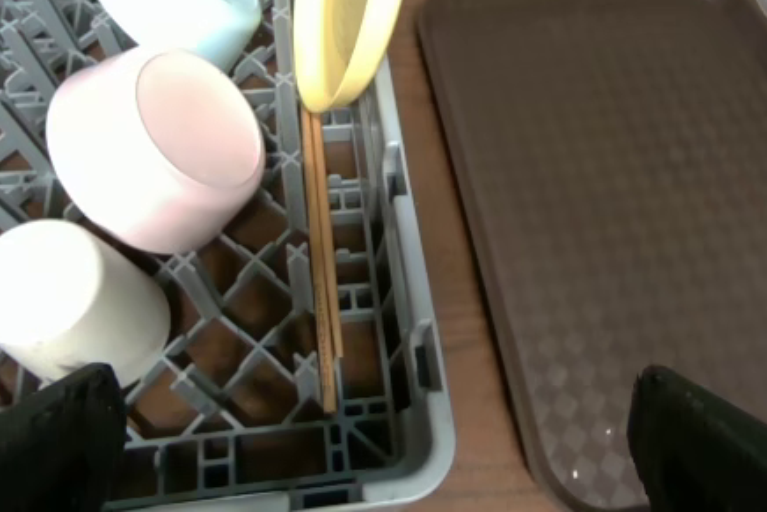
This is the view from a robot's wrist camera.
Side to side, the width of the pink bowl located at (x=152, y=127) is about 10.6 centimetres.
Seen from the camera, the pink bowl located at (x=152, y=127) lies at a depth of 27.7 centimetres.
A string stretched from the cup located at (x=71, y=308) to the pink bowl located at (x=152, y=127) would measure 9.1 centimetres.
